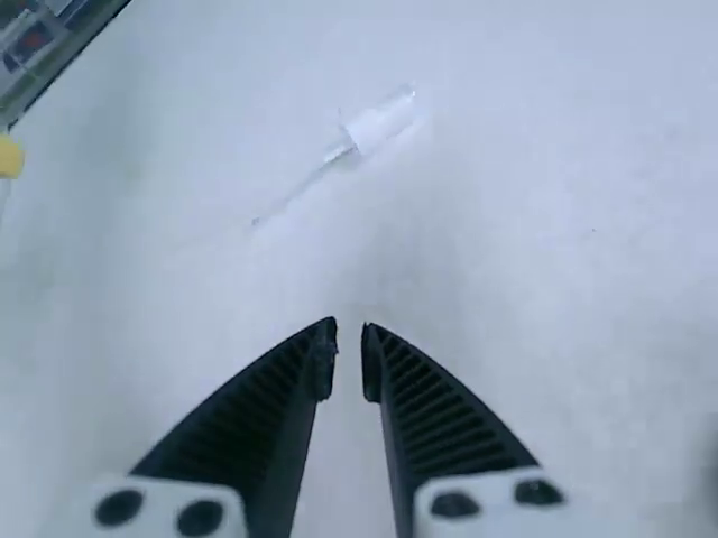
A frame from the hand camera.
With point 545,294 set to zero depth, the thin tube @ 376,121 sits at 80 millimetres.
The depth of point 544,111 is 256 millimetres.
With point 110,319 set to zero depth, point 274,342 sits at -46 millimetres.
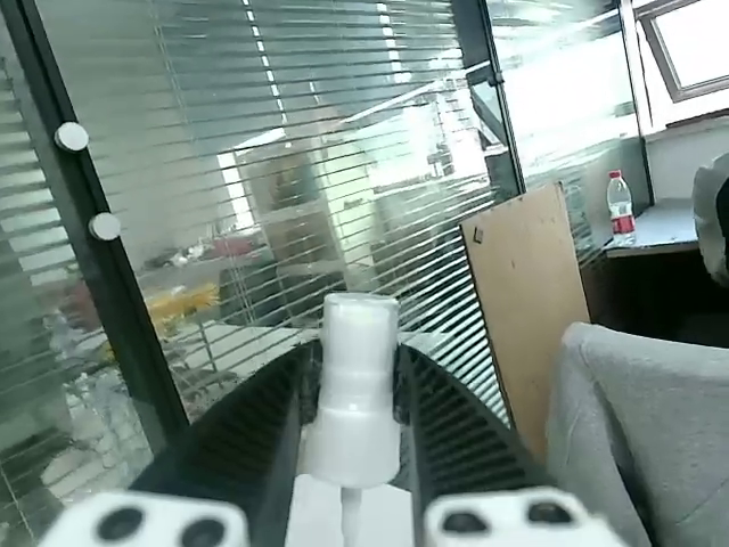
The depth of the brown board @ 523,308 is 1168 millimetres.
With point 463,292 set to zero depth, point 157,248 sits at -409 millimetres.
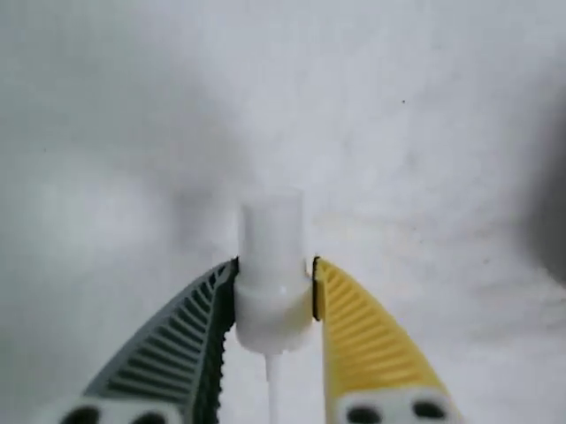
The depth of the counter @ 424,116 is 143 millimetres.
